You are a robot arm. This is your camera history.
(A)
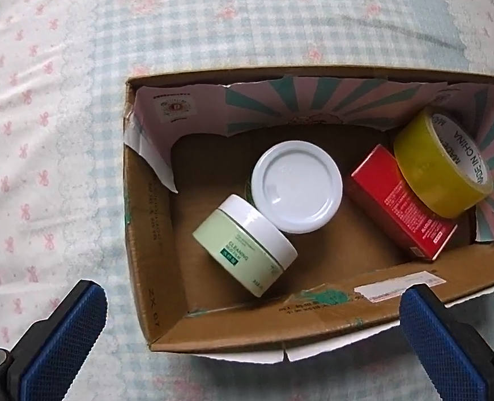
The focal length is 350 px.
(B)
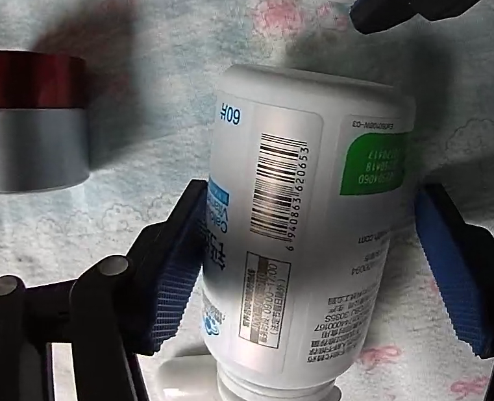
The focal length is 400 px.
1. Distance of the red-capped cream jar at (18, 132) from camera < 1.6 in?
no
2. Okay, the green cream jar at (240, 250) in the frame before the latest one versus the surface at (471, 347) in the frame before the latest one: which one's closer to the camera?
Comparing the green cream jar at (240, 250) in the frame before the latest one with the surface at (471, 347) in the frame before the latest one, the nearer to the camera is the surface at (471, 347) in the frame before the latest one.
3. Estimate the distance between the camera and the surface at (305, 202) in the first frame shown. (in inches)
The camera depth at the surface at (305, 202) in the first frame shown is 9.9 in.
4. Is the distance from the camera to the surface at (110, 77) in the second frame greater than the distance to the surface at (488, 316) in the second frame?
yes
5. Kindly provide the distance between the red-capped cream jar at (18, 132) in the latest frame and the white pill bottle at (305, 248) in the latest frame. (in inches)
A straight line from the red-capped cream jar at (18, 132) in the latest frame to the white pill bottle at (305, 248) in the latest frame would be 3.3 in long.
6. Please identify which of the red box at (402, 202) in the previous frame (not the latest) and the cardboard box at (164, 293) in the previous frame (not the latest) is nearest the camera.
Of the two, the red box at (402, 202) in the previous frame (not the latest) and the cardboard box at (164, 293) in the previous frame (not the latest), the one nearest the camera is the cardboard box.
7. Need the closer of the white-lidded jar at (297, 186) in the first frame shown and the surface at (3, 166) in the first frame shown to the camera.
Between the white-lidded jar at (297, 186) in the first frame shown and the surface at (3, 166) in the first frame shown, the one that comes first in depth is the white-lidded jar at (297, 186) in the first frame shown.
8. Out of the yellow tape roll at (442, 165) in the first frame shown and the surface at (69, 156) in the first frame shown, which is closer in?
Between the yellow tape roll at (442, 165) in the first frame shown and the surface at (69, 156) in the first frame shown, the lens is nearest to the yellow tape roll at (442, 165) in the first frame shown.
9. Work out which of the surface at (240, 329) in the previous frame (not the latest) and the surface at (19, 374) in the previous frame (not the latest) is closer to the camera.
Measured from the camera, the closer of the surface at (240, 329) in the previous frame (not the latest) and the surface at (19, 374) in the previous frame (not the latest) is the surface at (19, 374) in the previous frame (not the latest).
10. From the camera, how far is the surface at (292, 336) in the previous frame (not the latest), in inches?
From the lens, the surface at (292, 336) in the previous frame (not the latest) is about 7.6 in away.
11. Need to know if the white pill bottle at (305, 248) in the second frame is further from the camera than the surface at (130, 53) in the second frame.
no
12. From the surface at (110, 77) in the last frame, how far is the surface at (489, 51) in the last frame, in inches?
The direct distance between the surface at (110, 77) in the last frame and the surface at (489, 51) in the last frame works out to 4.8 in.
